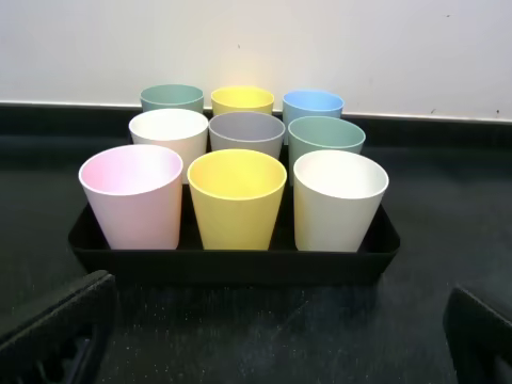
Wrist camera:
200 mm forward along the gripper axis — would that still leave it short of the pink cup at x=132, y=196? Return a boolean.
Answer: False
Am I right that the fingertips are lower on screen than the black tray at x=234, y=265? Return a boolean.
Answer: True
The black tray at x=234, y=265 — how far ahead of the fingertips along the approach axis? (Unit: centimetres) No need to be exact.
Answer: About 14 cm
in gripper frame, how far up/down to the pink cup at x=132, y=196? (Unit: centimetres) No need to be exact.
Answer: Down: 3 cm
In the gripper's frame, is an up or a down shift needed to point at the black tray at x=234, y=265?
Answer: Down
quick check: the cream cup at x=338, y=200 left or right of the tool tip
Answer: Right
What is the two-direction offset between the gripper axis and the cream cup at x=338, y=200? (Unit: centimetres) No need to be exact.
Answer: Right: 4 cm / down: 4 cm
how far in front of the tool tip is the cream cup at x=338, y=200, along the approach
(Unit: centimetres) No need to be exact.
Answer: About 15 cm
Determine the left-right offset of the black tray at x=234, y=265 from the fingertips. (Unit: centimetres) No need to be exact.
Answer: Left: 3 cm
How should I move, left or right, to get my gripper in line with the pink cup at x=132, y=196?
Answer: Left
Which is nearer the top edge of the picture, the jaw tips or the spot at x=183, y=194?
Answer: The spot at x=183, y=194
